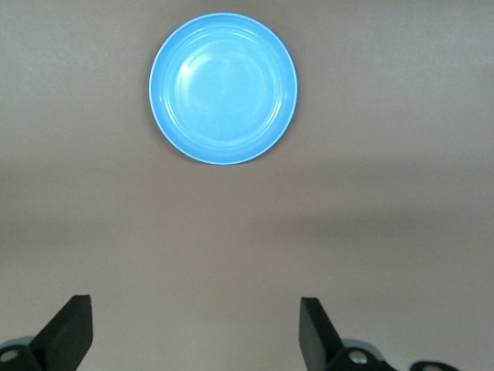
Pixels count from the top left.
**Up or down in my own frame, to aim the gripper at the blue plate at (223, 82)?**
In the gripper's frame, the vertical direction toward the blue plate at (223, 82) is up.

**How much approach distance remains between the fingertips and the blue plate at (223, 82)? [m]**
0.343 m more.

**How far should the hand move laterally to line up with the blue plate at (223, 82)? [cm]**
1.5 cm to the right to line up with the blue plate at (223, 82).

